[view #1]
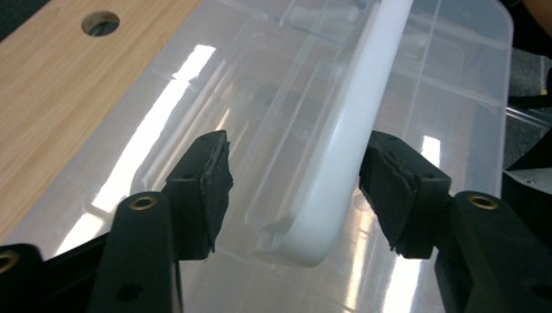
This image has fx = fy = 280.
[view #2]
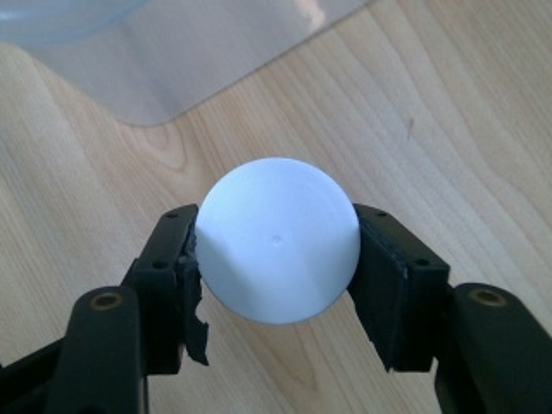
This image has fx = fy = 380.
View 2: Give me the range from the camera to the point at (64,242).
From the lens, the point at (64,242) is about 16.6 cm away.
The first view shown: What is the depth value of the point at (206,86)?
The depth at the point at (206,86) is 35.7 cm.
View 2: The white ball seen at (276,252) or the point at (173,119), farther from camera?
Out of the white ball seen at (276,252) and the point at (173,119), the one further from the camera is the point at (173,119).
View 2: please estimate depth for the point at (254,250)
The picture puts the point at (254,250) at a depth of 8.7 cm.
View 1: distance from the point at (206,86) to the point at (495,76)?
In the real scene, the point at (206,86) and the point at (495,76) are separated by 40.5 cm, point to point.
